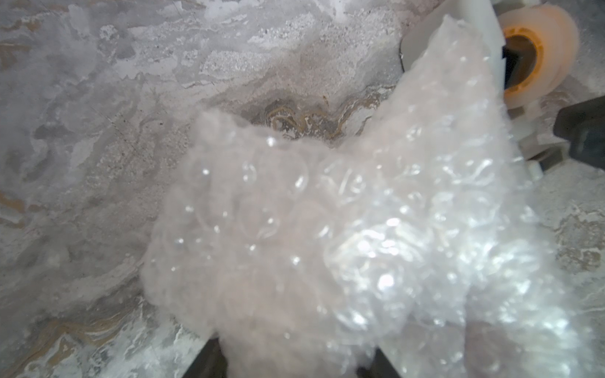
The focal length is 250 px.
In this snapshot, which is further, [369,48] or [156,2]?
[369,48]

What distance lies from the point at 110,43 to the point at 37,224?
0.10m

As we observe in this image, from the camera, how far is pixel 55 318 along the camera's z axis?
11.5cm

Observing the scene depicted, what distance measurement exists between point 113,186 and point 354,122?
0.476 feet

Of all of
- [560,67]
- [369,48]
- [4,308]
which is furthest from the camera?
[369,48]

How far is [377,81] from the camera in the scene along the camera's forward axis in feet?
0.56

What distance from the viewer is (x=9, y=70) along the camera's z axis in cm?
11.8

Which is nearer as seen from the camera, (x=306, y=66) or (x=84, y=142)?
(x=84, y=142)

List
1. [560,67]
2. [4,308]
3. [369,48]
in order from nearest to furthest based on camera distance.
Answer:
[4,308]
[560,67]
[369,48]

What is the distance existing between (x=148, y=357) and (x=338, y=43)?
207 mm

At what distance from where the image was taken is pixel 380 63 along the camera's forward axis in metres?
0.17

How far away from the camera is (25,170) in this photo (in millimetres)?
116

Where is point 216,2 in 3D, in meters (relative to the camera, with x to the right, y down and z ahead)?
(-0.052, -0.106, 0.148)

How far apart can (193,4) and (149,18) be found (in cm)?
2.6

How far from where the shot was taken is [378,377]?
67 mm

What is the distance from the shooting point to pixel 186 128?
0.14 metres

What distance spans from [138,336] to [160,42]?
0.497ft

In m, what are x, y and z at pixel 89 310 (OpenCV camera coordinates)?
(-0.109, 0.058, 0.119)

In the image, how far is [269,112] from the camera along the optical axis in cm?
15.1

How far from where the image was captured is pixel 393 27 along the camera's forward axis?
0.586 ft

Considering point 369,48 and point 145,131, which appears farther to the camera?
point 369,48

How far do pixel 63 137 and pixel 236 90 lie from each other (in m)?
0.09

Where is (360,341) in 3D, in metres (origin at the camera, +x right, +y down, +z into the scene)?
(0.017, 0.042, 0.073)
